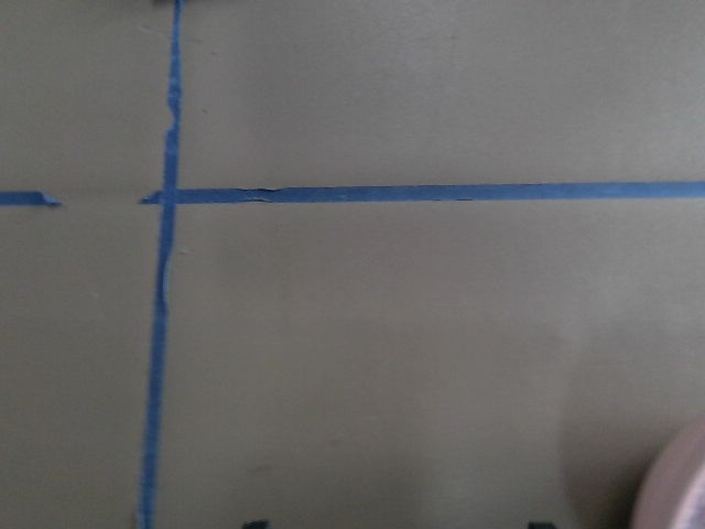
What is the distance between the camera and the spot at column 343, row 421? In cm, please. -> 31.2 cm.
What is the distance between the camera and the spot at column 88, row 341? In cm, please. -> 32.8 cm.
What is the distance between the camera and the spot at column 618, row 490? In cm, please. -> 29.7 cm.
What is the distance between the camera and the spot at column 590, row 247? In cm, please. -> 31.3 cm.
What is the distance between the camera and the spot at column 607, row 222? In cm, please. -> 31.3 cm.
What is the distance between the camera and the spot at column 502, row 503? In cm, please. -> 30.1 cm.
